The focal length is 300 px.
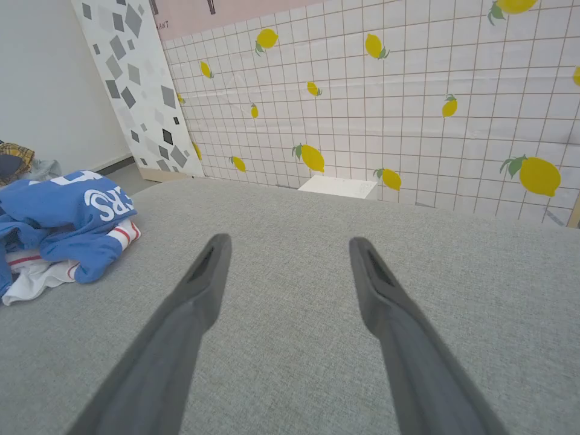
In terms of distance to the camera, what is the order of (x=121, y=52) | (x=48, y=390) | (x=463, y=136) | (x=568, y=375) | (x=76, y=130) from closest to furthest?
(x=568, y=375) → (x=48, y=390) → (x=463, y=136) → (x=121, y=52) → (x=76, y=130)

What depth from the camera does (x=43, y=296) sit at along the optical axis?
0.31 meters

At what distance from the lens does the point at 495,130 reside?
0.67 m

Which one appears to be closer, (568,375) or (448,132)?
(568,375)

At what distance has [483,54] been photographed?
2.025ft

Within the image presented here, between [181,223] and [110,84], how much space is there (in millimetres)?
1343

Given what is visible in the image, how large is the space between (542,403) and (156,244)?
357 millimetres

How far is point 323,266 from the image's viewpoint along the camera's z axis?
272 mm

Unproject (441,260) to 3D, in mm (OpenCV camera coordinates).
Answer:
(130, 37, 261)

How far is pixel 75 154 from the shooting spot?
1703 mm

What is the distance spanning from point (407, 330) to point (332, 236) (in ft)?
0.79

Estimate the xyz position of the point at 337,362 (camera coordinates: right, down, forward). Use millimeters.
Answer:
(30, 92, 190)

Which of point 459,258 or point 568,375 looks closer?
point 568,375

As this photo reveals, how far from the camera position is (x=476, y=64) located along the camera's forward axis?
63.2 centimetres

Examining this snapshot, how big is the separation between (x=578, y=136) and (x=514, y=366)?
0.67 metres

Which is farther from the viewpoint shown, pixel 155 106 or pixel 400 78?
pixel 155 106

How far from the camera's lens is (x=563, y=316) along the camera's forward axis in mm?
198

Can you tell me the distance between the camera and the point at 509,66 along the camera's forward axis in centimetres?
60.5

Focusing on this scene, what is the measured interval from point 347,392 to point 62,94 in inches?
81.11

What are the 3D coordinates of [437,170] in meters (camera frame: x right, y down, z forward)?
(0.383, -0.122, 0.788)

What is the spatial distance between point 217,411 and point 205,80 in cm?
108.3

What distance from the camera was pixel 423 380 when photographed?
0.208 ft

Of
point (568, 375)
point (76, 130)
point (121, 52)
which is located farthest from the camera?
point (76, 130)
